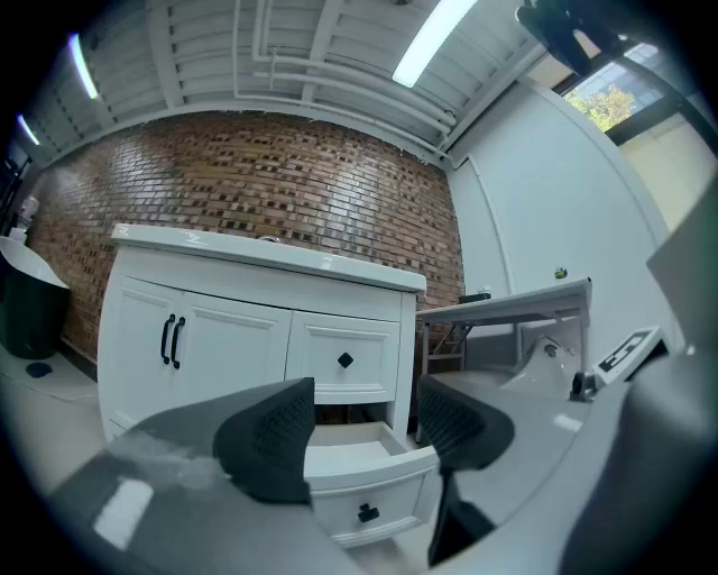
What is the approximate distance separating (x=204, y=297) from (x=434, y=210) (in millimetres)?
1595

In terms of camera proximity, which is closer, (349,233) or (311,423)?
(311,423)

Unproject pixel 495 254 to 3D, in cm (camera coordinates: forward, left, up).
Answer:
(102.0, -96.8, 25.2)

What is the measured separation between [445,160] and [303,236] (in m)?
1.889

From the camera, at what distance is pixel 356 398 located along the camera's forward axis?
38.2cm

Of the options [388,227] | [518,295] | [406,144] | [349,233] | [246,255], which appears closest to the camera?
[246,255]

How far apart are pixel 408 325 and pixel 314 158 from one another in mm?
1351

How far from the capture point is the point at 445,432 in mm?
58

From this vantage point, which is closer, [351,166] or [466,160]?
[351,166]

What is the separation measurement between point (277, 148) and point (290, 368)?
1.513 meters

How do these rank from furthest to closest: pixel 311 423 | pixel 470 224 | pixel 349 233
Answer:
pixel 470 224 → pixel 349 233 → pixel 311 423

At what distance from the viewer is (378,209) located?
1135mm

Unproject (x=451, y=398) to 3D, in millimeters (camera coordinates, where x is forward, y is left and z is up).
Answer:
(60, -39, -47)

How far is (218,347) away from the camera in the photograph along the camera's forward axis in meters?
0.309

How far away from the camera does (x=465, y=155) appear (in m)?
1.274

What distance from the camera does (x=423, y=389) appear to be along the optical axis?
0.083m

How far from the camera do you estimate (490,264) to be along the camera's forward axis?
1049mm

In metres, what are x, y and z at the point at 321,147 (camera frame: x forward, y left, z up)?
(1.131, 0.323, 1.161)

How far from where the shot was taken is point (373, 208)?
1.121 meters

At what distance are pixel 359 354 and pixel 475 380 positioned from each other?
1.801 feet

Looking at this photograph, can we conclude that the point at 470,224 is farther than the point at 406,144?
No

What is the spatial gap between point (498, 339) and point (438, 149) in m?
1.884

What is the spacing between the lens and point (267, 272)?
381 millimetres
